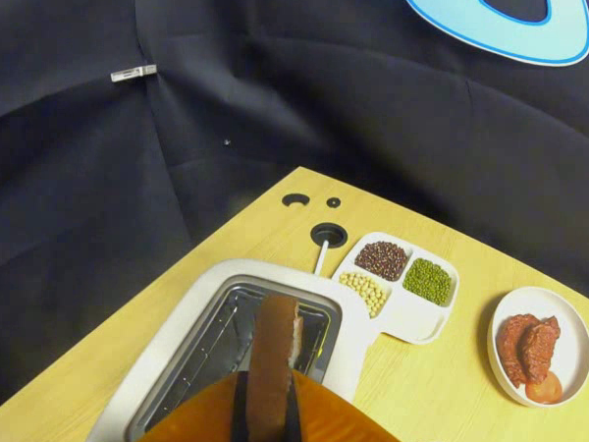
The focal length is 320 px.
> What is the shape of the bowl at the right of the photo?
Round
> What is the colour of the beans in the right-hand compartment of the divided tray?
Green
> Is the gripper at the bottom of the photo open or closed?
Closed around a brown item
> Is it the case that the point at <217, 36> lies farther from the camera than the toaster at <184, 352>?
Yes.
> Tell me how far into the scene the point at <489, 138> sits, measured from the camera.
Approx. 419 millimetres.
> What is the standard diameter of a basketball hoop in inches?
18 inches
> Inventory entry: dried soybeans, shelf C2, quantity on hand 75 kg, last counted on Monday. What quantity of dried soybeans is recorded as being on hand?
The recorded quantity on hand is 75 kg.
